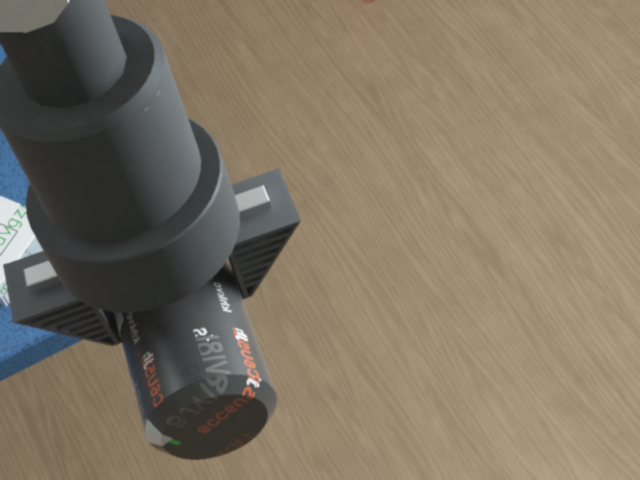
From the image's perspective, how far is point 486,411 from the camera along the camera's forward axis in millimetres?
1603

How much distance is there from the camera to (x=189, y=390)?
1.596 feet

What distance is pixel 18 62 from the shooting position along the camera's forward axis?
1.325ft

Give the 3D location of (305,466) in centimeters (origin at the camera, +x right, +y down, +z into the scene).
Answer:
(-2.0, 31.2, 157.9)

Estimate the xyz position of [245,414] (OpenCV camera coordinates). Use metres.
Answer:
(-0.033, 0.077, 0.505)

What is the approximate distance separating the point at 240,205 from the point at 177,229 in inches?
2.23

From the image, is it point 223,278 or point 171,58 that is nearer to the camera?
point 223,278

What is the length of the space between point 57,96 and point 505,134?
1.49m

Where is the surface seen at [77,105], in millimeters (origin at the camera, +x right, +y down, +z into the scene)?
(-88, -49, 416)

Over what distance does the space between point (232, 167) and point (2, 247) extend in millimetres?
992

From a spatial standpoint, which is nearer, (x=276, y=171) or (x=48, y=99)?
(x=48, y=99)

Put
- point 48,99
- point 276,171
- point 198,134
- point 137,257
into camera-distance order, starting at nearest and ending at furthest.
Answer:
1. point 48,99
2. point 137,257
3. point 198,134
4. point 276,171

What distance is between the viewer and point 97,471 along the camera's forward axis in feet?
5.23

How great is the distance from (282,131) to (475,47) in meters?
0.36

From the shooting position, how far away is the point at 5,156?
0.94m

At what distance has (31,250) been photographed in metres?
0.87

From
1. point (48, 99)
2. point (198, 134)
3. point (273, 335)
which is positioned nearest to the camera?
point (48, 99)

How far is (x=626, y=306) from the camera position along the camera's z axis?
1.67 m

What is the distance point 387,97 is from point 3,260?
112.3cm

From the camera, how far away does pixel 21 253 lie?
0.86 metres

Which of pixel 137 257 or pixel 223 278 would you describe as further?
pixel 223 278

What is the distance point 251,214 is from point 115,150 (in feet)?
0.34

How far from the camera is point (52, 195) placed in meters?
0.44
